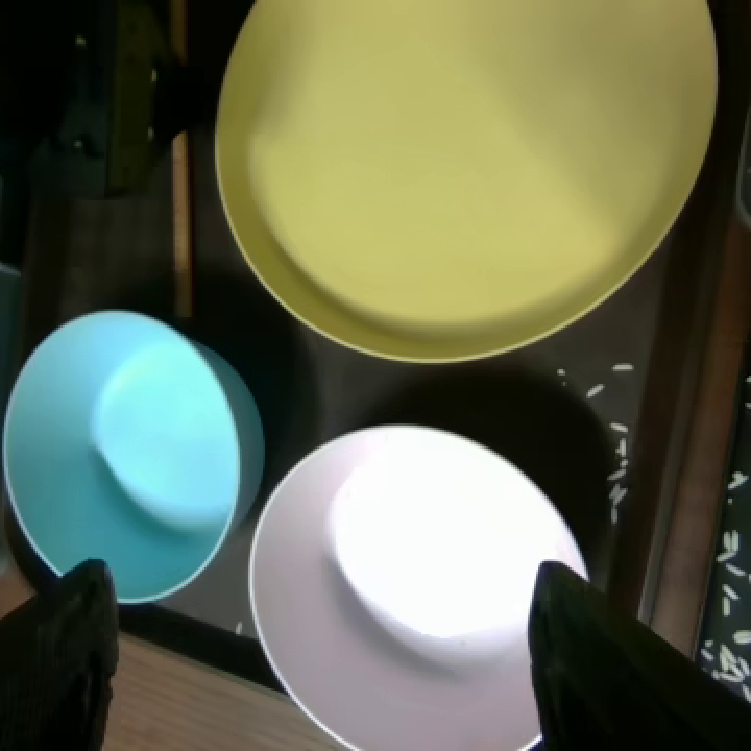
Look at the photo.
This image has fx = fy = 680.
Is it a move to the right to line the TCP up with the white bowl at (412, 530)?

yes

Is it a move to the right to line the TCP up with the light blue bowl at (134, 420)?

no

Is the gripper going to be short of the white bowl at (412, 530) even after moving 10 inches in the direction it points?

no

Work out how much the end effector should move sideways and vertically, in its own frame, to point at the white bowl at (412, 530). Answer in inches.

1.5 right, 3.9 down

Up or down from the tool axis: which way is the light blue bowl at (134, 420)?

down

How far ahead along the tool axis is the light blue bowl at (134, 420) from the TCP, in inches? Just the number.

8.5

